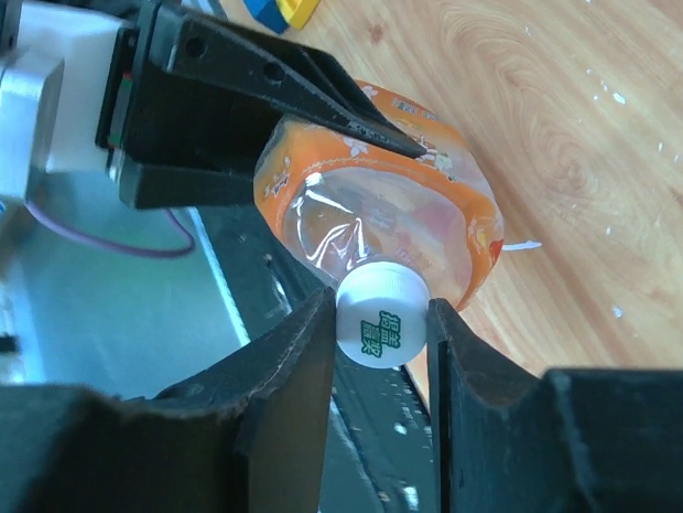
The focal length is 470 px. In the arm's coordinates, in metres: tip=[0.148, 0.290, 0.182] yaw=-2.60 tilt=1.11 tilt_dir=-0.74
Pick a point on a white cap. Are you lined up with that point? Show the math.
White cap: at (383, 297)
Spot straight below the gripper: (381, 302)
Gap right in the picture ≈ 0.007 m
Gap up in the picture ≈ 0.002 m
Picture right, in the arm's axes = (cos(yaw), sin(yaw)) = (cos(-2.60), sin(-2.60)) = (-0.857, -0.516)
Picture up, in the arm's axes = (-sin(yaw), cos(yaw)) = (0.516, -0.857)
Move = gap right · picture right + gap up · picture up = 0.007 · (-0.857, -0.516) + 0.002 · (0.516, -0.857) = (-0.005, -0.005) m
Target = tip + move = (0.148, 0.290) + (-0.005, -0.005) = (0.143, 0.285) m
Distance to move = √((-0.005)² + (-0.005)²) = 0.007 m
Lined up (within 0.02 m)? 0.007 < 0.02, so yes
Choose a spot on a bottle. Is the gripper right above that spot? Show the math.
Bottle: at (387, 220)
Spot straight below the gripper: (381, 302)
Gap right in the picture ≈ -0.008 m
Gap up in the picture ≈ 0.030 m
Picture right, in the arm's axes = (cos(yaw), sin(yaw)) = (cos(-2.60), sin(-2.60)) = (-0.857, -0.516)
Picture up, in the arm's axes = (-sin(yaw), cos(yaw)) = (0.516, -0.857)
Move = gap right · picture right + gap up · picture up = -0.008 · (-0.857, -0.516) + 0.030 · (0.516, -0.857) = (0.022, -0.022) m
Target = tip + move = (0.148, 0.290) + (0.022, -0.022) = (0.170, 0.268) m
Distance to move = √(0.022² + (-0.022)²) = 0.031 m
Lined up (within 0.02 m)? 0.031 ≥ 0.02, so no
